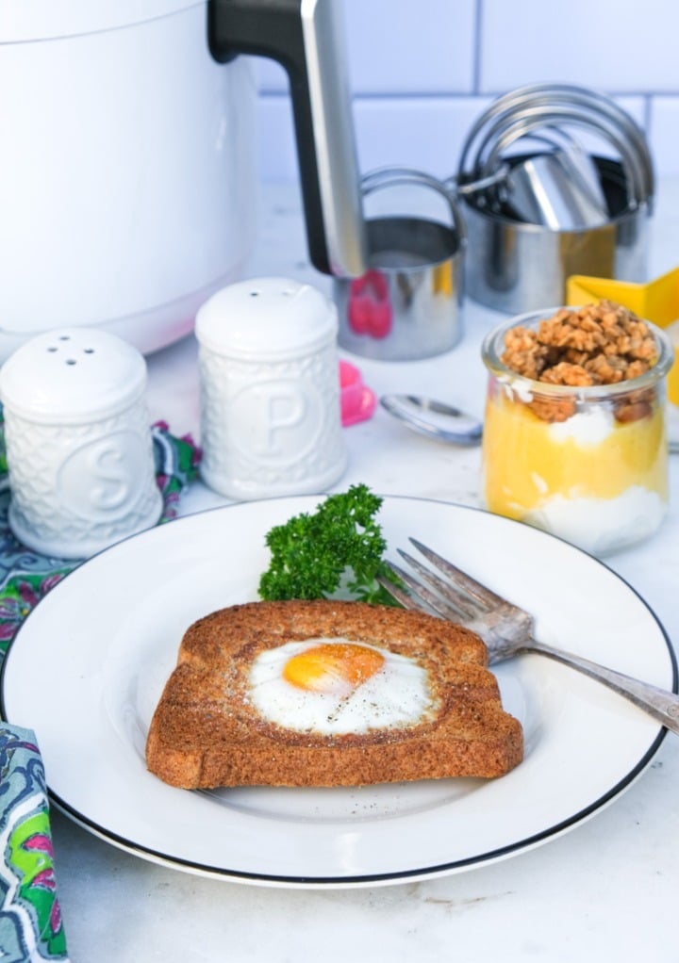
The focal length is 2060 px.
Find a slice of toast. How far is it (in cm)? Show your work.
Pixel: (294, 756)
Edges: (158, 704), (499, 704)
Span in the image = 499 - 158 = 341 px
Real span ≈ 10.6 cm
Depth = focal length × real span / span in the image = 2060 × 10.6 / 341 = 64.0 cm
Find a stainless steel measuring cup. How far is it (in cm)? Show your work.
Pixel: (405, 279)
Edges: (391, 360), (423, 173)
Span in the image = √((423 - 391)² + (360 - 173)²) = 190 px
Real span ≈ 8.2 cm
Depth = focal length × real span / span in the image = 2060 × 8.2 / 190 = 88.9 cm
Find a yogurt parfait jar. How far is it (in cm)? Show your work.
Pixel: (578, 425)
Edges: (569, 309), (589, 552)
Span in the image = √((589 - 569)² + (552 - 309)²) = 244 px
Real span ≈ 8.7 cm
Depth = focal length × real span / span in the image = 2060 × 8.7 / 244 = 73.5 cm
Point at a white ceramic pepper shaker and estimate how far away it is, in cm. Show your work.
Pixel: (269, 389)
Edges: (265, 277), (273, 495)
Span in the image = √((273 - 265)² + (495 - 277)²) = 218 px
Real span ≈ 8.1 cm
Depth = focal length × real span / span in the image = 2060 × 8.1 / 218 = 76.5 cm
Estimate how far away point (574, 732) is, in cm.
64.3
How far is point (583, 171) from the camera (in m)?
0.924
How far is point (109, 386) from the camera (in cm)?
72.6
